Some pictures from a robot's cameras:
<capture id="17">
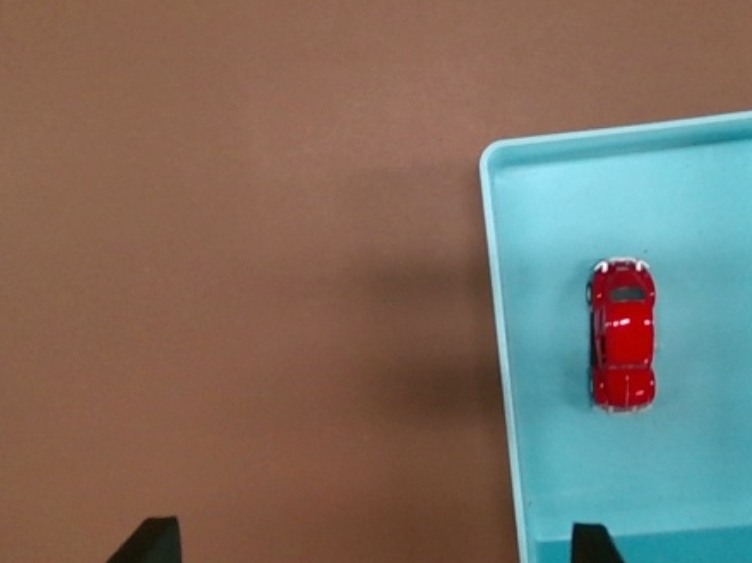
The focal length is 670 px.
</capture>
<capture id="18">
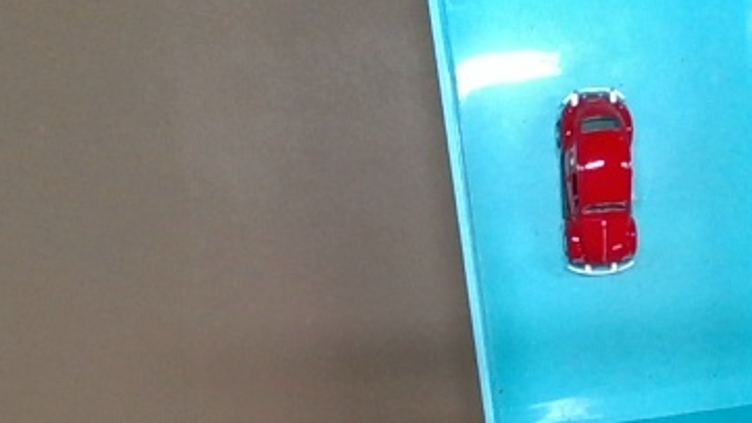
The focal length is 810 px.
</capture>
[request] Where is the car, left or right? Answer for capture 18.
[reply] right
